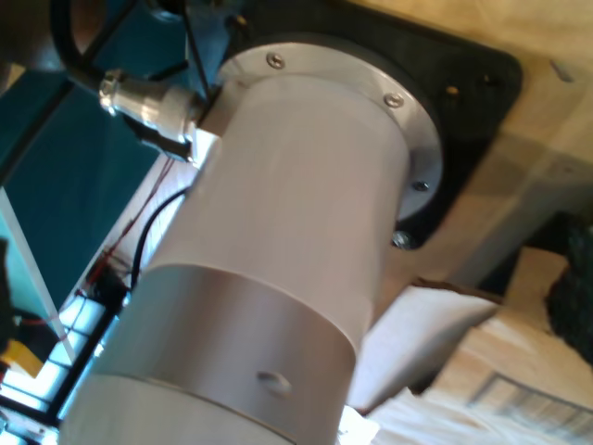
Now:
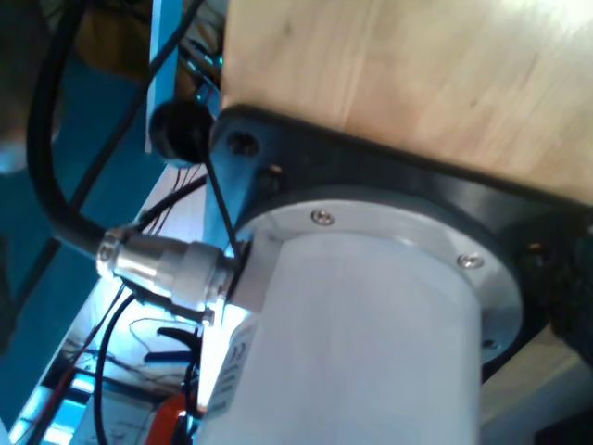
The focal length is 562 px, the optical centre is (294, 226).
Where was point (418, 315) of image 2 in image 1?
[339, 133]
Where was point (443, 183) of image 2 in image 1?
[370, 27]
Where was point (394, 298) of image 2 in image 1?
[320, 118]
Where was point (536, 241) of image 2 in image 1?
[452, 85]
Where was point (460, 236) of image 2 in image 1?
[382, 76]
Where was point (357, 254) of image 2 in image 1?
[297, 87]
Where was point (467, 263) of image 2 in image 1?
[391, 103]
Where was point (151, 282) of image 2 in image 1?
[142, 116]
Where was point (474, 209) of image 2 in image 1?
[396, 52]
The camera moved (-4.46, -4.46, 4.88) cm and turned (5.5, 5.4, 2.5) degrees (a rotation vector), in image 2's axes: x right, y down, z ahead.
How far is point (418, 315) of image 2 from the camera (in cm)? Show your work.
Match in image 1: (339, 133)
Lens distortion: small
Corrected for the turn = (339, 133) rotated by (-5.5, -5.4, -2.5) degrees = (283, 187)
Parallax in x = 283 - 418 = -135 px
Pixels from centre = 283 - 294 = -11 px
Depth = (focal length * move right - pixels from centre * move ahead) / parallax = (562 * (-4.46) - (-11) * 4.88) / (-135) = (-2506.52 - (-53.68)) / (-135) = -2452.84 / (-135) = 18.2 cm
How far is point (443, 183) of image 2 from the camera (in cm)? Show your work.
Match in image 1: (370, 27)
Lens distortion: small
Corrected for the turn = (370, 27) rotated by (-5.5, -5.4, -2.5) degrees = (308, 85)
Parallax in x = 308 - 443 = -135 px
Pixels from centre = 308 - 294 = 14 px
Depth = (focal length * move right - pixels from centre * move ahead) / parallax = (562 * (-4.46) - 14 * 4.88) / (-135) = (-2506.52 - 68.32) / (-135) = -2574.84 / (-135) = 19.1 cm
